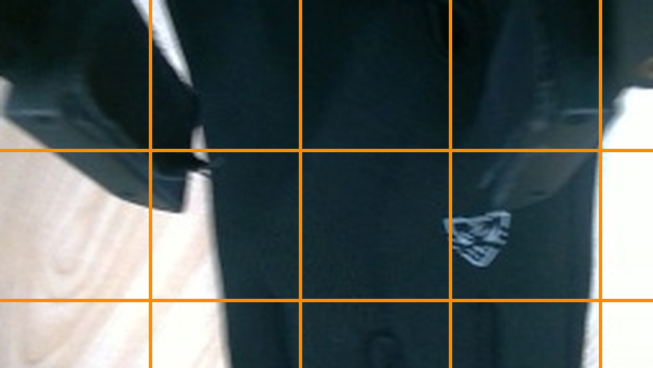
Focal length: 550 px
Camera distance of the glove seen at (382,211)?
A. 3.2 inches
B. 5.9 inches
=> B.
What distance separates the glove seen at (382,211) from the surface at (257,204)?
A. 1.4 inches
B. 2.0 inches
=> A.
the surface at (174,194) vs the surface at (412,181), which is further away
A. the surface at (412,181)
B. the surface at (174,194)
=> A.
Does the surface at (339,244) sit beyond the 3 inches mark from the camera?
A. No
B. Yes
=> B.
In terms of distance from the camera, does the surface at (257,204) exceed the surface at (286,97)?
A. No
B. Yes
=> B.
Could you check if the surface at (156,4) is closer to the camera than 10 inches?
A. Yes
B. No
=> A.
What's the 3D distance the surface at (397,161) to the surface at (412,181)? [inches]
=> 0.3 inches
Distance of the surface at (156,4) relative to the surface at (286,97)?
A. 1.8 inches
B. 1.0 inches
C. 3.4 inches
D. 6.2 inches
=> A.
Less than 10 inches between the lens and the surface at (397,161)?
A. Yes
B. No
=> A.
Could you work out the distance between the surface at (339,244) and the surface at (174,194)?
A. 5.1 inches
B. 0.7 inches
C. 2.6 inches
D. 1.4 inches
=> C.
